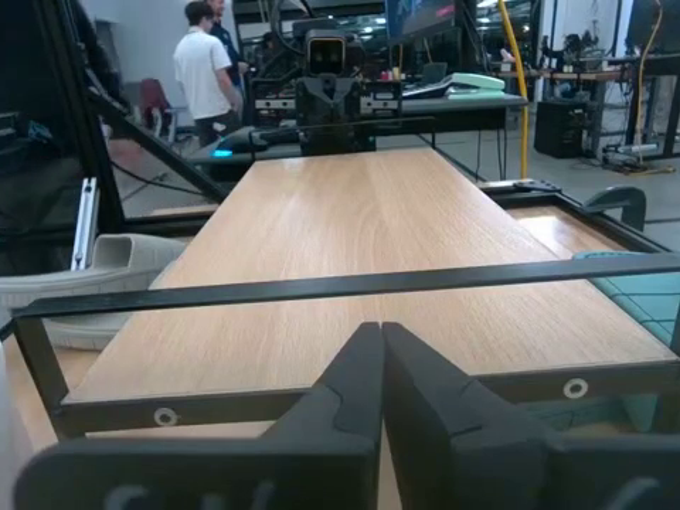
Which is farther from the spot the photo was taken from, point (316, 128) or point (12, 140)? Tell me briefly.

Between point (316, 128) and point (12, 140), the more distant from the lens is point (12, 140).

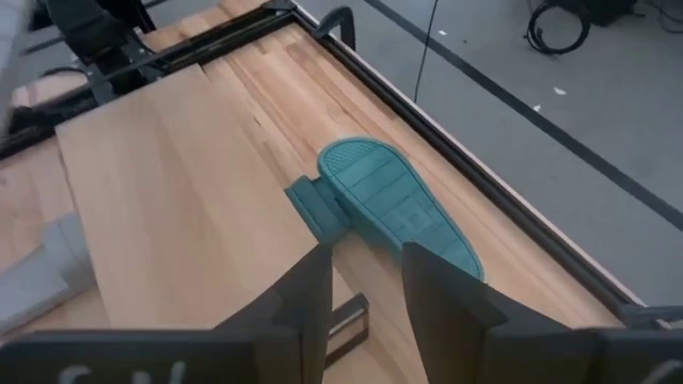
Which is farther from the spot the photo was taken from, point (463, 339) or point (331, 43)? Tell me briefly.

Between point (463, 339) and point (331, 43), the more distant from the lens is point (331, 43).

